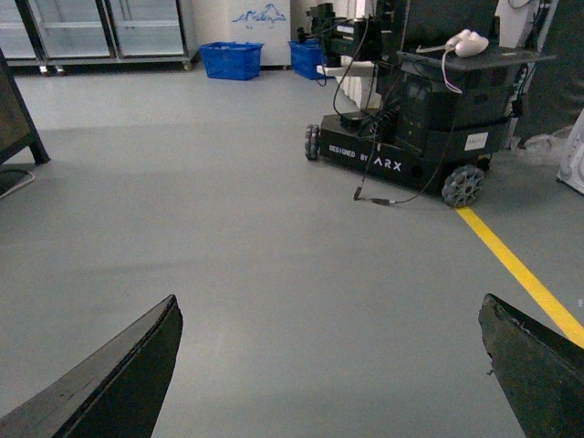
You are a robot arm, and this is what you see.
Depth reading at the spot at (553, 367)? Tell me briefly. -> The spot at (553, 367) sits 0.074 m from the camera.
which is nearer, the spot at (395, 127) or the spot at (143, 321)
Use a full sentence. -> When the spot at (395, 127) and the spot at (143, 321) are compared by distance to the camera, the closer is the spot at (143, 321).
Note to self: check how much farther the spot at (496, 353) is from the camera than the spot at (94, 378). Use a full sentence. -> Behind the spot at (94, 378), at a greater camera distance, sits the spot at (496, 353), by 0.024 m.
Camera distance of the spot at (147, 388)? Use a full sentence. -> The spot at (147, 388) has a depth from the camera of 0.082 m.
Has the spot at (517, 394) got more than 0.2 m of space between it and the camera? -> No
